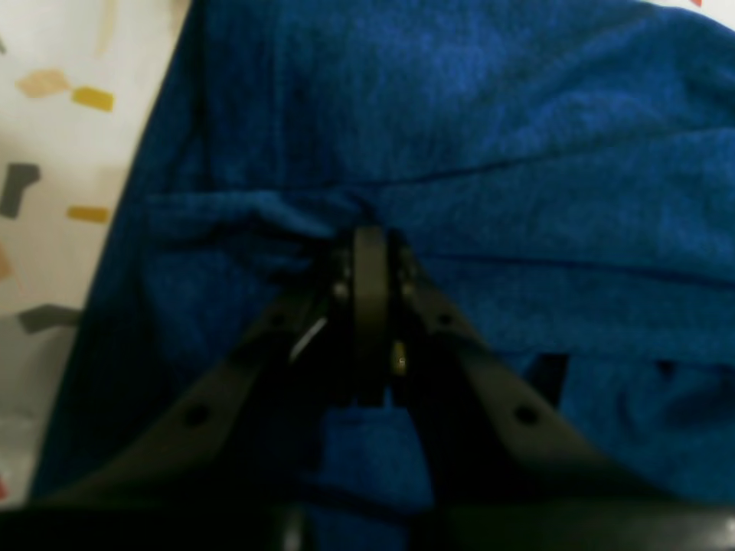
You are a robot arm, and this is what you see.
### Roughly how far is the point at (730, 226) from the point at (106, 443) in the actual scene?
7.8 in

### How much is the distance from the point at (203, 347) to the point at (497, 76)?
4.5 in

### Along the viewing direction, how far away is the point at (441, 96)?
4.8 in

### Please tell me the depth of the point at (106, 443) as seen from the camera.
4.4 in

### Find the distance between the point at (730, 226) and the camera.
5.2 in

